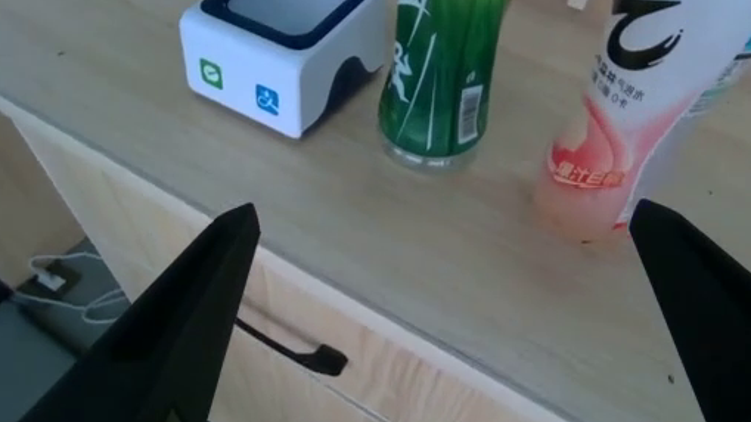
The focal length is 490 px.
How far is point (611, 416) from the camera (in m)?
0.241
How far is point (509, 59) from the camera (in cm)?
40.2
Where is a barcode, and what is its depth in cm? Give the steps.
Pixel: (468, 112)
Endpoints: (465, 143), (472, 86)
Span in the image = sqrt((472 - 465)^2 + (143 - 86)^2) = 57 px
Actual span ≈ 3.5 cm
Depth = focal length * actual span / span in the image = 490 * 3.5 / 57 = 30.1 cm
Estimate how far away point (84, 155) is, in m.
0.314
